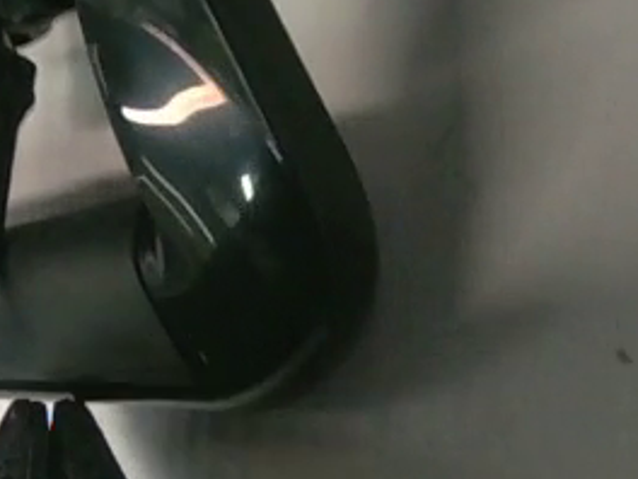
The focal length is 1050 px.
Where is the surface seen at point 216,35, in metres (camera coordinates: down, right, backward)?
(-0.018, -0.009, -0.094)

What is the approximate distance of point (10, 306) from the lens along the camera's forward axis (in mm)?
135

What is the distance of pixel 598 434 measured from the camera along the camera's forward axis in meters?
0.099

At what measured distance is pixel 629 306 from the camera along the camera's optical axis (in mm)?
98

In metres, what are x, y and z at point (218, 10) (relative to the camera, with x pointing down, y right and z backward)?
(-0.020, -0.009, -0.094)

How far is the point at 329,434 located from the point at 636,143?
0.148 ft

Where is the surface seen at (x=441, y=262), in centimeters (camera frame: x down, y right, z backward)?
(0.2, 1.2, -11.3)

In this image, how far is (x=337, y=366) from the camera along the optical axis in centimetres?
12.1

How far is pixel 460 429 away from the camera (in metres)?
0.109

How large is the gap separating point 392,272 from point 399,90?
0.065 ft

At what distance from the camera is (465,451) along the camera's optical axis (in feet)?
0.356

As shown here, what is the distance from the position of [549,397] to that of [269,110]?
3.7 centimetres

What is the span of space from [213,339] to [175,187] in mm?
17

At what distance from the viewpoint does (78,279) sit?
4.83 inches

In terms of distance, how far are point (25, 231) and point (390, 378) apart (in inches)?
2.13

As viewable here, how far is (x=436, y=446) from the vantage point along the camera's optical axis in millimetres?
111

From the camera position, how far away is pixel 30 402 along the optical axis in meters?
0.130

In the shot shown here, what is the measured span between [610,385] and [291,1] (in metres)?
0.062
